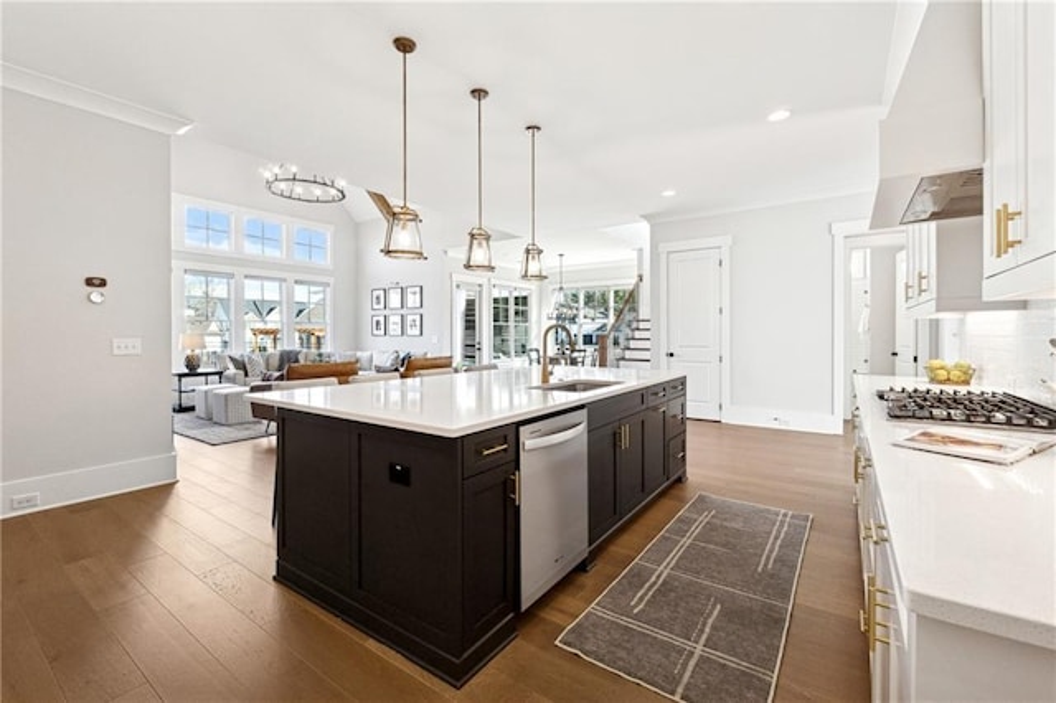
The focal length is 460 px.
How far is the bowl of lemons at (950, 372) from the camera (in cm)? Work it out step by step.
Edge pixels: (925, 368), (975, 372)
Physical size ≈ 27.2 cm
Size in the image = √((975 − 925)² + (372 − 368)²) = 50 px
Distance = focal length × physical size / size in the image = 460 × 27.2 / 50 = 250.2 cm
